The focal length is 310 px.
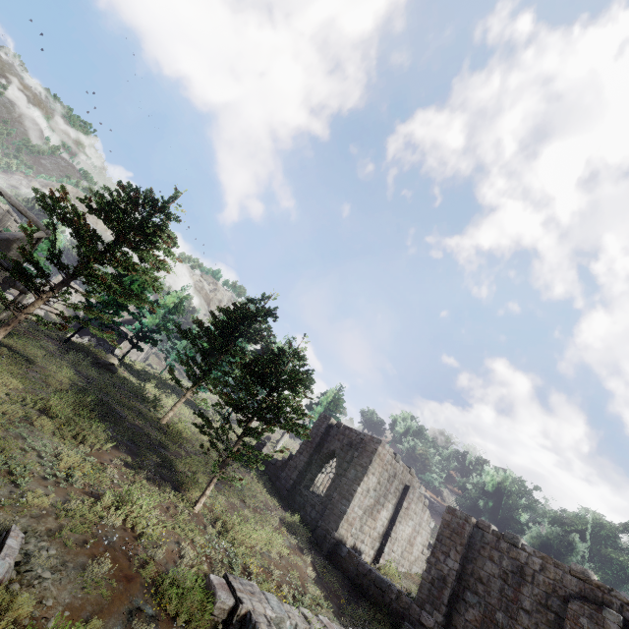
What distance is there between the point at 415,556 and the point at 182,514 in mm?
20337

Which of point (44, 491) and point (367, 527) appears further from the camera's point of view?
point (367, 527)

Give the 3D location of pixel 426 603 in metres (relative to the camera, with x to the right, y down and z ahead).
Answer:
(4.81, 12.49, 13.57)

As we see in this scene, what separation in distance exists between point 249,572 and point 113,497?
530 cm

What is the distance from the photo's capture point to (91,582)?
6.36 meters

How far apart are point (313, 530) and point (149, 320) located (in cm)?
2774

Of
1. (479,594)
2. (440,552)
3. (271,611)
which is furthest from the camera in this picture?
(440,552)

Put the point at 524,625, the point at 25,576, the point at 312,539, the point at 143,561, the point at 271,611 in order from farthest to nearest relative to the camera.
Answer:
the point at 312,539
the point at 524,625
the point at 271,611
the point at 143,561
the point at 25,576

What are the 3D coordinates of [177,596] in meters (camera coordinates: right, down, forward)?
(-3.16, 6.48, 7.24)

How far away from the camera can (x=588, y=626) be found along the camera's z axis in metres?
10.4

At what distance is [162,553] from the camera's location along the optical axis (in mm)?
8492

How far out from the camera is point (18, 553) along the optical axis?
238 inches

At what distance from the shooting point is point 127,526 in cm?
860

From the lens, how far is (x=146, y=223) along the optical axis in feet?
50.1

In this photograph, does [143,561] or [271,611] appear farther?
[271,611]

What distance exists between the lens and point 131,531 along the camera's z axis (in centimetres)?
856

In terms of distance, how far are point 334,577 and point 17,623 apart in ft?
45.5

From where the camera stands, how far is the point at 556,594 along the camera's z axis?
38.0 ft

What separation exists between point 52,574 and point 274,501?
46.9ft

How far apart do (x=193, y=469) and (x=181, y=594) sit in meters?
8.88

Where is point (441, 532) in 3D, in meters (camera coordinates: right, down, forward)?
(6.05, 10.34, 14.94)

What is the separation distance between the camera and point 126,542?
26.4 ft

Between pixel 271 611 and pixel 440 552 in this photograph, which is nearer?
pixel 271 611
